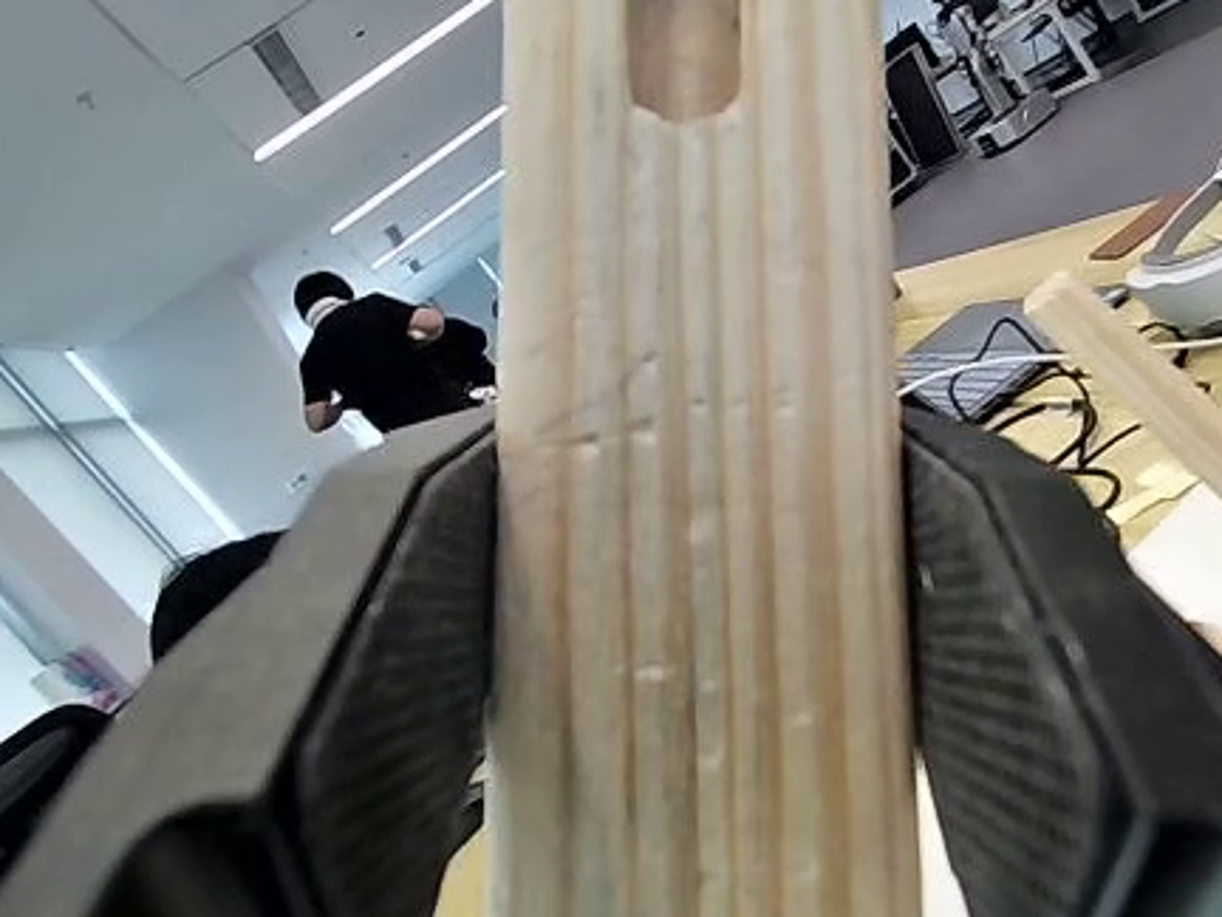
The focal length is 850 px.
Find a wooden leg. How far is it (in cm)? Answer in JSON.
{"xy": [702, 768], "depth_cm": 7.6}
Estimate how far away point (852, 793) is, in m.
0.076
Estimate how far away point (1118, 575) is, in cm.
6.2
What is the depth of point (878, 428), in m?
0.081
